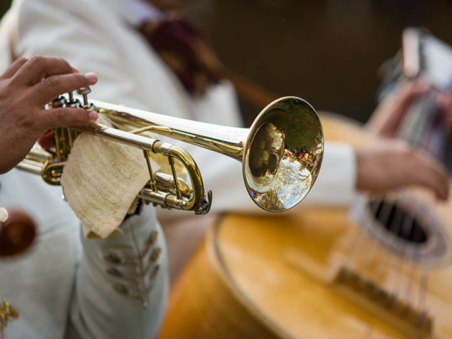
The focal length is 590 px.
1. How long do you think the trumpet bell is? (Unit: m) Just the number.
0.12
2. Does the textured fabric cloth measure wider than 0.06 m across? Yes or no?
Yes.
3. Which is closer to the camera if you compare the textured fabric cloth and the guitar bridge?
textured fabric cloth
